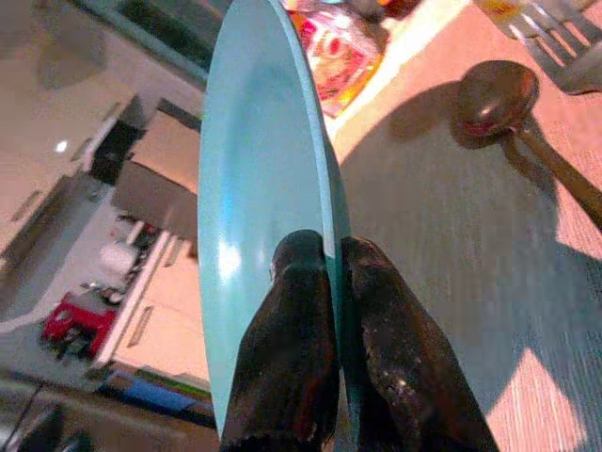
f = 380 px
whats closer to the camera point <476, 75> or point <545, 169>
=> It looks like point <545, 169> is nearer.
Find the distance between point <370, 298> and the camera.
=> Somewhere near 70 millimeters.
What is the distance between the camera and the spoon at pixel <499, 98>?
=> Maybe 203 millimeters.
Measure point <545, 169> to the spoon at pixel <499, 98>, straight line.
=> I get 51 millimeters.
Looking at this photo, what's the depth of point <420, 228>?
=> About 227 millimeters.
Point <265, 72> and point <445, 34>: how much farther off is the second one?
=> 152 millimeters.
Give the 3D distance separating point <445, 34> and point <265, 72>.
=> Roughly 226 millimeters.
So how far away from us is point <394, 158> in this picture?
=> Close to 294 millimeters.
